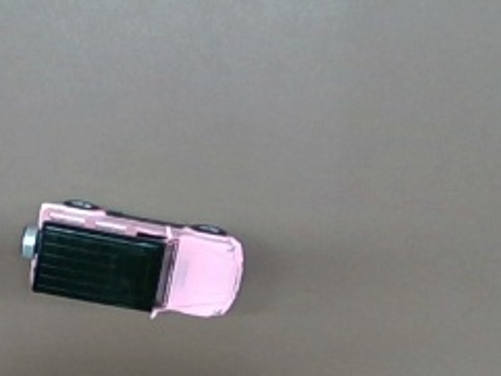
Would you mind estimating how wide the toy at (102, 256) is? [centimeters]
about 5.1 centimeters
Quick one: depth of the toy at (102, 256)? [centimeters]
about 45.7 centimeters
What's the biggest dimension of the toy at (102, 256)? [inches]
about 5.1 inches
